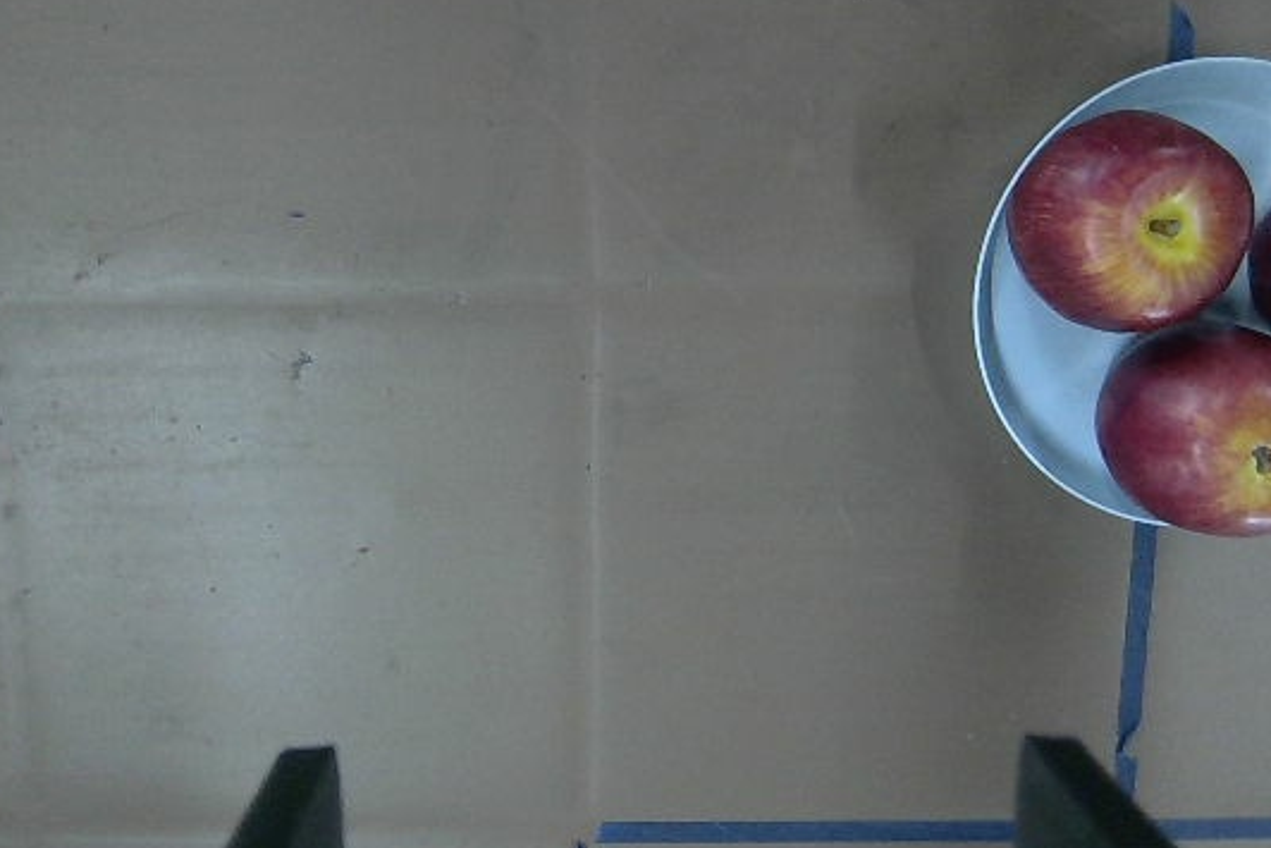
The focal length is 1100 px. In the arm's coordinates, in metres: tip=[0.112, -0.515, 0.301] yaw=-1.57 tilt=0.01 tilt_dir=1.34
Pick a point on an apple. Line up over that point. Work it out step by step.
Apple: at (1128, 211)
Going straight down, the gripper lands at: (632, 443)
Error right in the picture ~ 0.168 m
Error up in the picture ~ 0.090 m
Picture right, in the arm's axes = (cos(yaw), sin(yaw)) = (cos(-1.57), sin(-1.57)) = (0.001, -1.000)
Picture up, in the arm's axes = (-sin(yaw), cos(yaw)) = (1.000, 0.001)
Move = error right * picture right + error up * picture up = 0.168 * (0.001, -1.000) + 0.090 * (1.000, 0.001) = (0.090, -0.168) m
Goal = tip + move = (0.112, -0.515) + (0.090, -0.168) = (0.202, -0.683) m
Distance to move = sqrt(0.090**2 + (-0.168)**2) = 0.191 m
Lined up before moving (within 0.02 m)? 0.191 >= 0.02, so no
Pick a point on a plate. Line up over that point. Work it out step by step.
Plate: at (1267, 111)
Going straight down, the gripper lands at: (632, 443)
Error right in the picture ~ 0.250 m
Error up in the picture ~ 0.131 m
Picture right, in the arm's axes = (cos(yaw), sin(yaw)) = (cos(-1.57), sin(-1.57)) = (0.001, -1.000)
Picture up, in the arm's axes = (-sin(yaw), cos(yaw)) = (1.000, 0.001)
Move = error right * picture right + error up * picture up = 0.250 * (0.001, -1.000) + 0.131 * (1.000, 0.001) = (0.131, -0.250) m
Goal = tip + move = (0.112, -0.515) + (0.131, -0.250) = (0.243, -0.765) m
Distance to move = sqrt(0.131**2 + (-0.250)**2) = 0.282 m
Lined up before moving (within 0.02 m)? 0.282 >= 0.02, so no
